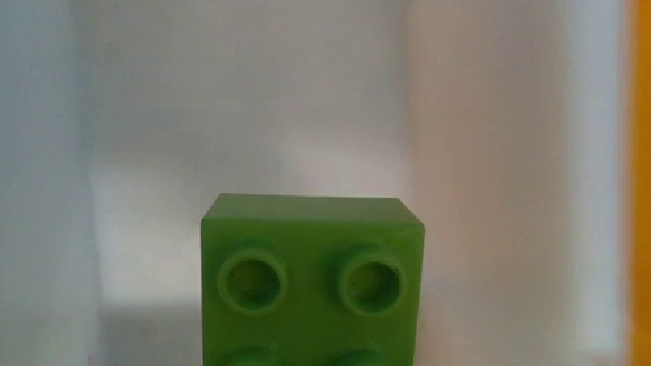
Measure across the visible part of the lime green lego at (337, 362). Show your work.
Real span ~ 3.1 cm
Edge pixels: (205, 362), (412, 362)
Span in the image = 412 - 205 = 207 px
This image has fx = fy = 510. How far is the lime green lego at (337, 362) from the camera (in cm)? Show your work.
Depth = focal length * real span / span in the image = 510 * 3.1 / 207 = 7.6 cm
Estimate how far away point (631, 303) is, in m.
0.134
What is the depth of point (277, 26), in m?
0.153
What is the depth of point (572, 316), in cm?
17.1
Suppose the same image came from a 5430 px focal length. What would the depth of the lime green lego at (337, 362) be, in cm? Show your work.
Depth = focal length * real span / span in the image = 5430 * 3.1 / 207 = 81.3 cm
